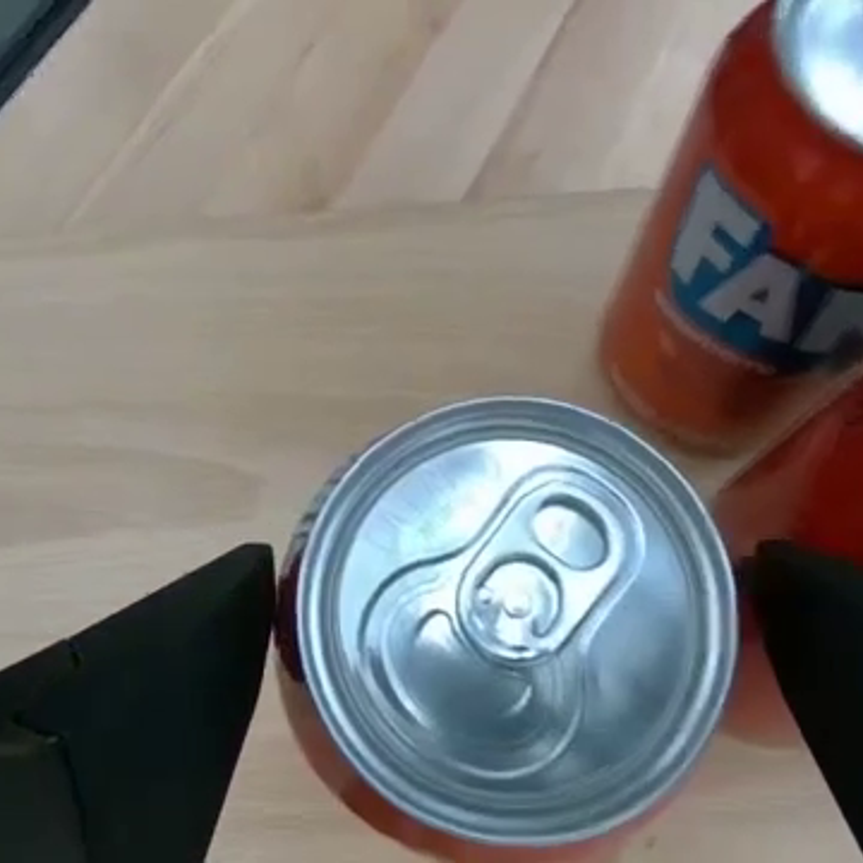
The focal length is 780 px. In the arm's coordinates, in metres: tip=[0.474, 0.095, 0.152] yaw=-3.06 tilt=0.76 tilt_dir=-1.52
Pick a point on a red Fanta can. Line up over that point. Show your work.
Red Fanta can: at (511, 629)
Where the gripper would land: (524, 569)
Error right in the image ≈ -0.004 m
Error up in the image ≈ -0.010 m
Image right, in the arm's axes = (cos(yaw), sin(yaw)) = (cos(-3.06), sin(-3.06)) = (-0.997, -0.082)
Image up, in the arm's axes = (-sin(yaw), cos(yaw)) = (0.082, -0.997)
Move = error right × image right + error up × image up = -0.004 × (-0.997, -0.082) + (-0.010) × (0.082, -0.997) = (0.003, 0.010) m
Target = tip + move = (0.474, 0.095) + (0.003, 0.010) = (0.477, 0.105) m
Distance to move = √(0.003² + 0.010²) = 0.010 m
Lined up already (within 0.02 m)? 0.010 < 0.02, so yes
